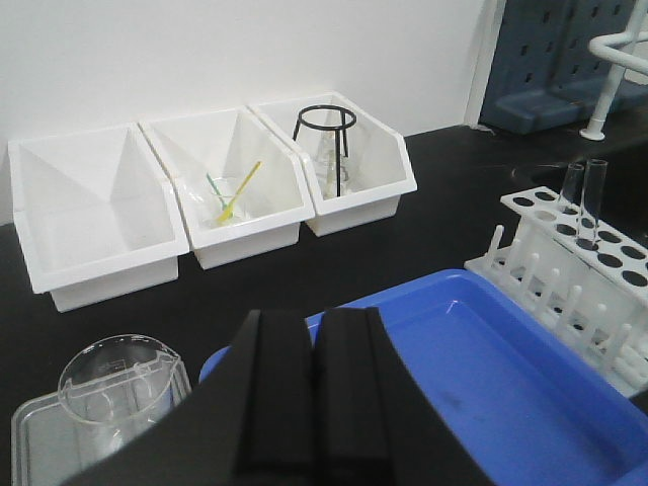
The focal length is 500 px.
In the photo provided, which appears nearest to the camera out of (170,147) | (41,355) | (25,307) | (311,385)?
(311,385)

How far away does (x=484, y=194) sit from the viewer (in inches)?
30.69

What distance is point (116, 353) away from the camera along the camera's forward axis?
14.91 inches

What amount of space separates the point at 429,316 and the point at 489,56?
587mm

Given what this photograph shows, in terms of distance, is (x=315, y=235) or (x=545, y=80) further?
(x=545, y=80)

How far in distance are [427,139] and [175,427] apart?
91.5cm

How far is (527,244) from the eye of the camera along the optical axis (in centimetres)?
56.9

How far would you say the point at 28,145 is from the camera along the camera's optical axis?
62.5cm

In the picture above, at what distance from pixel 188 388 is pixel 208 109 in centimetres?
42.2

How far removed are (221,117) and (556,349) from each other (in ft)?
1.71

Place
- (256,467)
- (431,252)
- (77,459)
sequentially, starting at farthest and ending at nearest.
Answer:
(431,252)
(77,459)
(256,467)

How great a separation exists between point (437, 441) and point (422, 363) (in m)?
0.45

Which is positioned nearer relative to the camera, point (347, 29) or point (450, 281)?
point (450, 281)

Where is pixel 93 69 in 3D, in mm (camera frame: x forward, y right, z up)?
(626, -272, 190)

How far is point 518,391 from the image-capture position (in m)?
0.47

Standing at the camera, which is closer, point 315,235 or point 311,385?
point 311,385

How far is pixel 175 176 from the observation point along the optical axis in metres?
0.56

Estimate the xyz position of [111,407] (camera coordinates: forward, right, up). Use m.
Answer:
(0.355, -0.141, -0.132)

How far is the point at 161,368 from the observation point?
0.37 meters

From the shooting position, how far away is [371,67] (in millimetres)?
828

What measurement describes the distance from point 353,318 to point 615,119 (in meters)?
1.12

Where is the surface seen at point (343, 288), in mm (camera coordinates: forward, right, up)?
(589, 38, -79)

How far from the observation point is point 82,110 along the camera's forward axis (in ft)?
2.11
